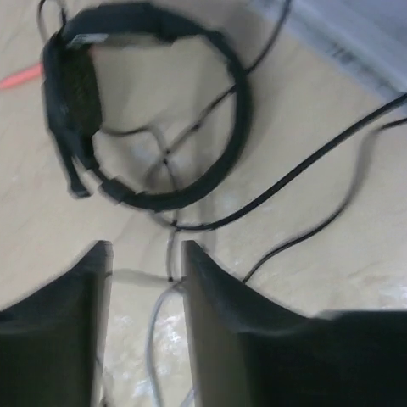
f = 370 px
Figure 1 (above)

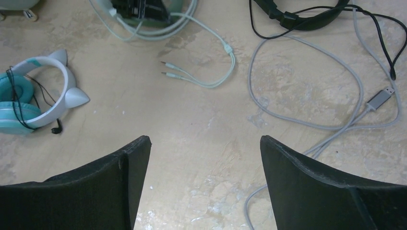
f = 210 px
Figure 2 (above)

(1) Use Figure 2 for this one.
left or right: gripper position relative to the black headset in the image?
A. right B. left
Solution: B
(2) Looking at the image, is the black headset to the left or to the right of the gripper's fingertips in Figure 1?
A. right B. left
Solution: B
